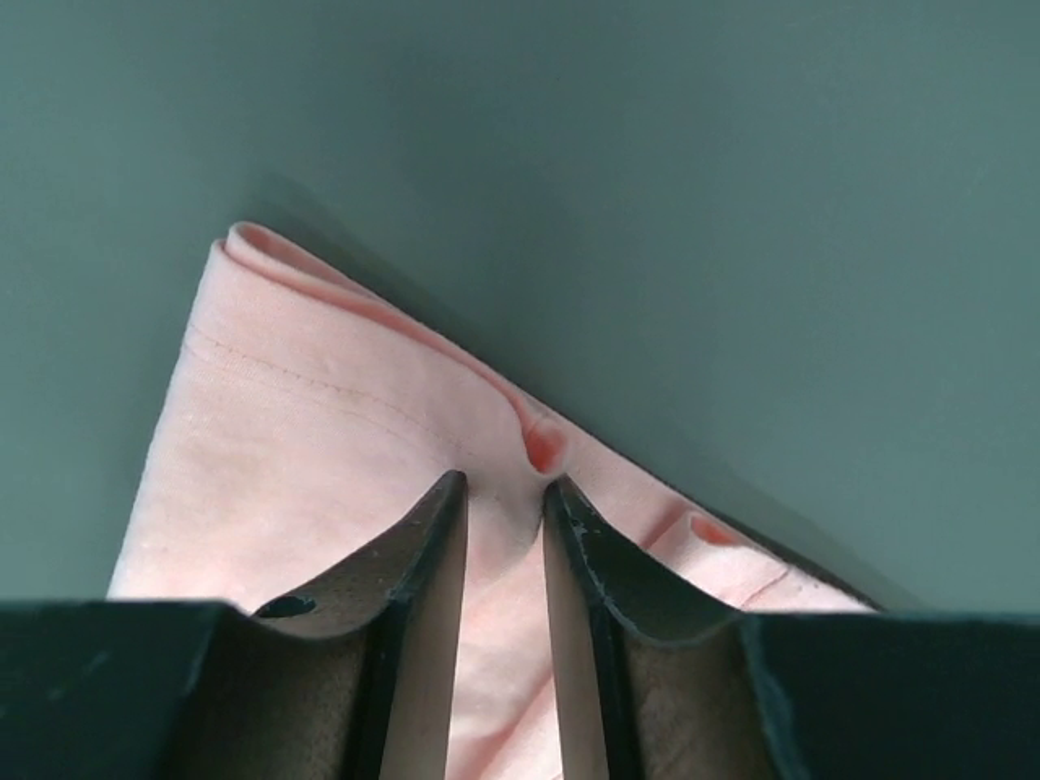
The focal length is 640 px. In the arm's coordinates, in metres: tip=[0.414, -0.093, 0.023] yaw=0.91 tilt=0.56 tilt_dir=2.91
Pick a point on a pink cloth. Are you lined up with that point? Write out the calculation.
Pink cloth: at (316, 413)
Spot straight below the gripper: (504, 481)
Gap right in the picture ≈ -0.044 m
Gap up in the picture ≈ 0.015 m
Picture right, in the arm's axes = (cos(yaw), sin(yaw)) = (cos(0.91), sin(0.91)) = (0.614, 0.790)
Picture up, in the arm's axes = (-sin(yaw), cos(yaw)) = (-0.790, 0.614)
Move = gap right * picture right + gap up * picture up = -0.044 * (0.614, 0.790) + 0.015 * (-0.790, 0.614) = (-0.039, -0.026) m
New position = tip + move = (0.414, -0.093) + (-0.039, -0.026) = (0.375, -0.119) m
Length of the move = sqrt((-0.039)^2 + (-0.026)^2) = 0.047 m
Lined up (within 0.02 m)? 0.047 >= 0.02, so no
